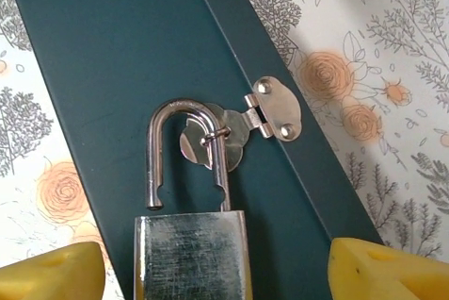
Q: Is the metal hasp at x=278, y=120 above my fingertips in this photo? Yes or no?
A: Yes.
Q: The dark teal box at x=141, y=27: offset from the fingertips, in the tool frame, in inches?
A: 1.0 in to the left, 1.8 in up and 2.3 in forward.
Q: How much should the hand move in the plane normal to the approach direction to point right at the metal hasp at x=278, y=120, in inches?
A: 0.8 in to the right and 0.8 in up.
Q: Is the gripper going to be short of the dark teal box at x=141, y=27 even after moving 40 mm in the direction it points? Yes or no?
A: Yes.
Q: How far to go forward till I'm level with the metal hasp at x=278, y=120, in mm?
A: 37 mm.
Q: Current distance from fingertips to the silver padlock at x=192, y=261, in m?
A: 0.007 m.
